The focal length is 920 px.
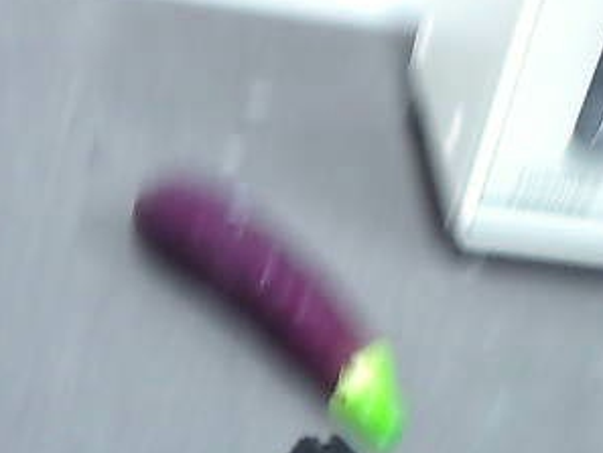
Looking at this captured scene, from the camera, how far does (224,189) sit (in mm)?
502

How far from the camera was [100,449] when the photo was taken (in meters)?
0.330

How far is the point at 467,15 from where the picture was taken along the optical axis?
0.476m

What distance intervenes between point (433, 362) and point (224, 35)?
373mm

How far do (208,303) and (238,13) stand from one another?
382 mm

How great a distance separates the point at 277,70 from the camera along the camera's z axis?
0.653 metres

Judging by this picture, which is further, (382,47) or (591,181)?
(382,47)

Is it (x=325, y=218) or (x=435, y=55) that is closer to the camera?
(x=325, y=218)

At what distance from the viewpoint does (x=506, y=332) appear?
429mm

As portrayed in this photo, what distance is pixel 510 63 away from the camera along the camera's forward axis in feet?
1.316

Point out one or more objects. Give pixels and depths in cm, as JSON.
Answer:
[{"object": "small purple eggplant", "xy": [258, 283], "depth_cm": 37.7}]

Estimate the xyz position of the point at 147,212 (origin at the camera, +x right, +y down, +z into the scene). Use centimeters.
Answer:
(-7.0, -0.6, 42.1)

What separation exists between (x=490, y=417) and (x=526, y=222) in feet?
0.354

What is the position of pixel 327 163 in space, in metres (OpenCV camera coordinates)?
(0.016, -0.037, 0.548)

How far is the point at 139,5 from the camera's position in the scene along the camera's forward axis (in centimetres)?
71.5

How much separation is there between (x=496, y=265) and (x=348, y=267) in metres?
0.082

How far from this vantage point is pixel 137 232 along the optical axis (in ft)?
1.485

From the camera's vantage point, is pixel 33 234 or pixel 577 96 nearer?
pixel 577 96
